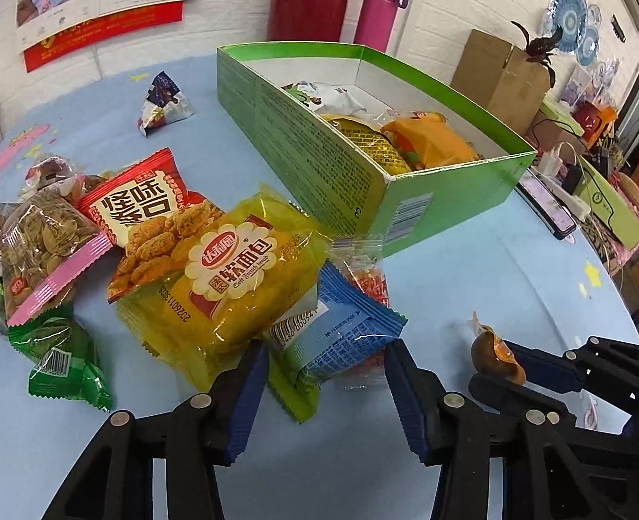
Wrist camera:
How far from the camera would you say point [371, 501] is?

That's 3.7 inches.

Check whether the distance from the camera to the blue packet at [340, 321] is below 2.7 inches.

No.

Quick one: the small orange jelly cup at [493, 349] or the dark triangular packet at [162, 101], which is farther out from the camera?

The dark triangular packet is deeper.

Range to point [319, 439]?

Somewhere near 4.4 inches.

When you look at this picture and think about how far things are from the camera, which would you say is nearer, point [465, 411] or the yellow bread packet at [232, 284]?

Point [465, 411] is closest.

